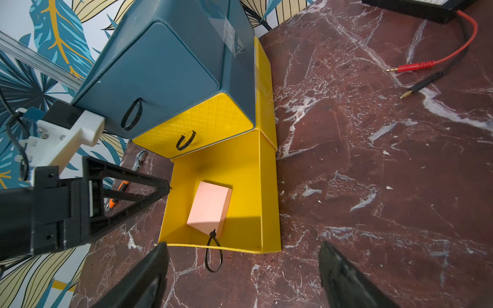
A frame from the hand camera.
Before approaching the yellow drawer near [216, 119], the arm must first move 3.3 cm left and 2.7 cm up.
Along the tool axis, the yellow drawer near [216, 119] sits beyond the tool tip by 14.3 cm.
